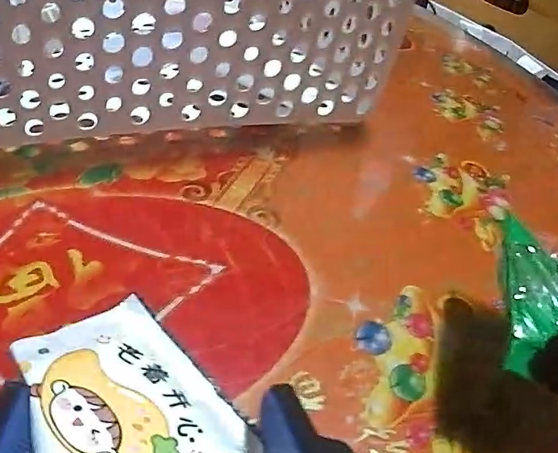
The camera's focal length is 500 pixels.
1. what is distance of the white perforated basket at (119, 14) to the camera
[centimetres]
16.6 centimetres
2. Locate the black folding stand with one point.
No black folding stand in this image
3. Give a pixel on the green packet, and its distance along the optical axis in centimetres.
(538, 288), 13.7 centimetres
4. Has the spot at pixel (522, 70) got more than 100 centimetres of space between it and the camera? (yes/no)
No
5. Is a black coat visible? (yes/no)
No
